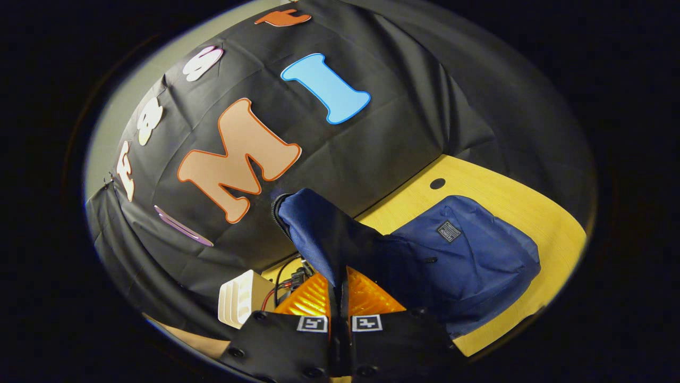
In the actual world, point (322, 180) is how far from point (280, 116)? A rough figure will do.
Approximately 10in.

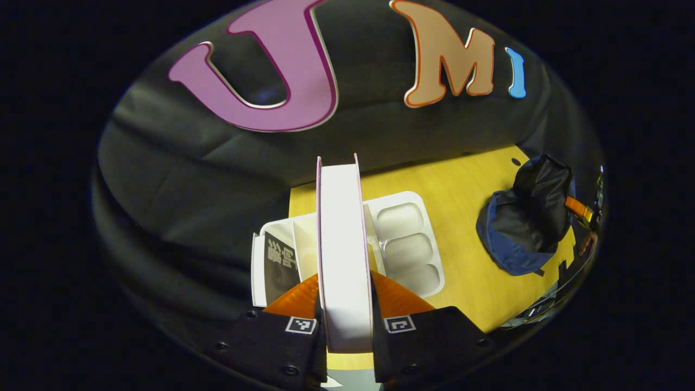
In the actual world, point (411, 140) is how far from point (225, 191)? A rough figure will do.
Approximately 21in.

